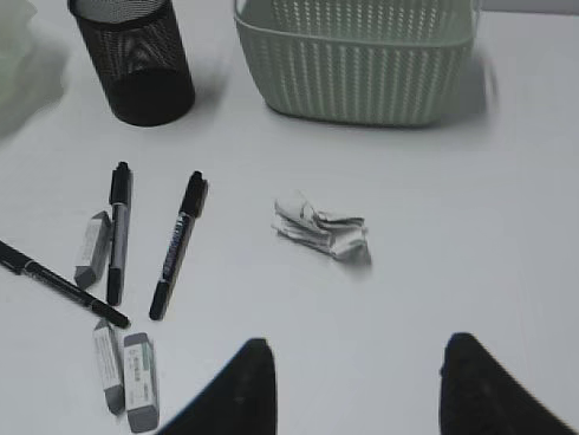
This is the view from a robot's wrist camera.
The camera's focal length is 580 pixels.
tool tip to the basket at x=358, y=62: 37.4cm
